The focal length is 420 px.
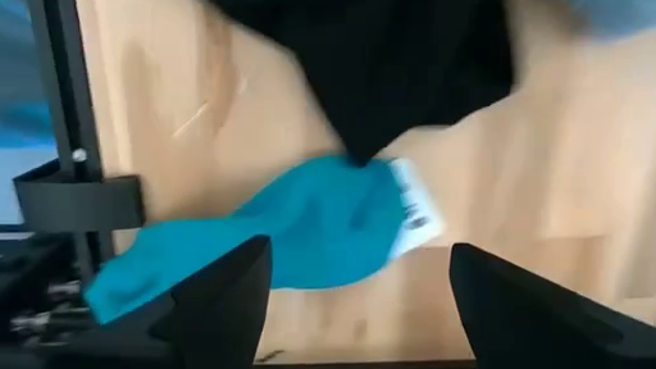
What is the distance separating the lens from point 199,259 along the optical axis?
0.621 ft

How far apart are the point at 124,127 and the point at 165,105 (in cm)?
2.2

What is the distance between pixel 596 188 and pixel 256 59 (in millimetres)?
187

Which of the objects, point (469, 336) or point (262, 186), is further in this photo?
point (262, 186)

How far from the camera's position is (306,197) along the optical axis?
0.197 meters

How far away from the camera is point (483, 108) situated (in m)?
0.204

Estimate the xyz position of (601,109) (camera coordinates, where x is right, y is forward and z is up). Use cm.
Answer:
(13.6, 20.8, 3.7)

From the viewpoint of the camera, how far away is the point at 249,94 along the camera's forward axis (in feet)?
0.635

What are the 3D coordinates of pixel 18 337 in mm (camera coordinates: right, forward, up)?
(-145, 191, -72)

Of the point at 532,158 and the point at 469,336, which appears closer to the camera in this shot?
the point at 469,336

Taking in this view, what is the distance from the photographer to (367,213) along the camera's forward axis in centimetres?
20.4

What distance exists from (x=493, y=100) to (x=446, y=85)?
0.082 ft

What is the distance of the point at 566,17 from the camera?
19.2 cm

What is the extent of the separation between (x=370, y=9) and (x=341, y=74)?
2.9cm

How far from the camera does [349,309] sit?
0.235 metres

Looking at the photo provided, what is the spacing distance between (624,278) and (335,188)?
0.182 meters

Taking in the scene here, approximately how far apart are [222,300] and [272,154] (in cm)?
14.0

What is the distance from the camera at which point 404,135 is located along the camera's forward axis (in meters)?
0.205

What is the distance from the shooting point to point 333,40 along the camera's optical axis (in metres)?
0.174

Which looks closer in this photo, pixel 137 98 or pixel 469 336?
pixel 469 336

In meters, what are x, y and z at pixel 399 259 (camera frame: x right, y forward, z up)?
(0.039, 0.227, -0.041)
